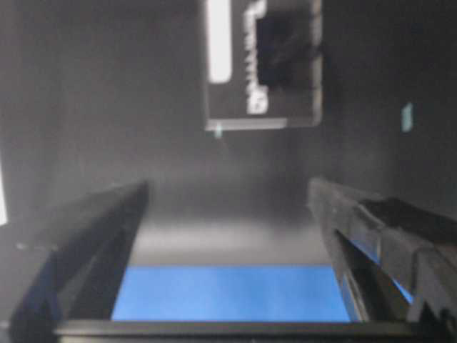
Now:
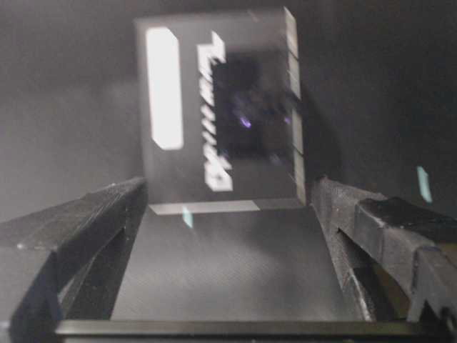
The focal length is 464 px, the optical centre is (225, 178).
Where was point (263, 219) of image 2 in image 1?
[278, 137]
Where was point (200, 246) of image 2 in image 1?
[226, 154]
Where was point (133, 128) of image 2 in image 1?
[180, 55]
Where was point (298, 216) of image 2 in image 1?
[306, 138]
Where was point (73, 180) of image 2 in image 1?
[129, 93]
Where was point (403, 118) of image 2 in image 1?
[398, 67]
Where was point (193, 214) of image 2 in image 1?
[223, 129]
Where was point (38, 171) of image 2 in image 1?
[101, 84]
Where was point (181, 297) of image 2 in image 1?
[208, 192]
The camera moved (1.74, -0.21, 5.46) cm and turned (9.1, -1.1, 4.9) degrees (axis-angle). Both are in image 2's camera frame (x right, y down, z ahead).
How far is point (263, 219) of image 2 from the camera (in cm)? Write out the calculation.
In image 1: (278, 137)
Lens distortion: small
Without the rotation = (278, 137) rotated by (-9.1, 1.1, -4.9) degrees = (286, 206)
Shift in x = 286 - 263 = 23 px
Pixels from centre = 286 - 225 = 61 px
Depth = (focal length · move right - pixels from centre · move ahead) / shift = (464 · 1.74 - 61 · 5.46) / 23 = (807.36 - 333.06) / 23 = 474.3 / 23 = 20.6 cm
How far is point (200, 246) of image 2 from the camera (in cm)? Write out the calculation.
In image 1: (226, 154)
Lens distortion: small
Without the rotation = (226, 154) rotated by (-9.1, 1.1, -4.9) degrees = (236, 227)
Shift in x = 236 - 200 = 36 px
Pixels from centre = 236 - 225 = 11 px
Depth = (focal length · move right - pixels from centre · move ahead) / shift = (464 · 1.74 - 11 · 5.46) / 36 = (807.36 - 60.06) / 36 = 747.3 / 36 = 20.8 cm
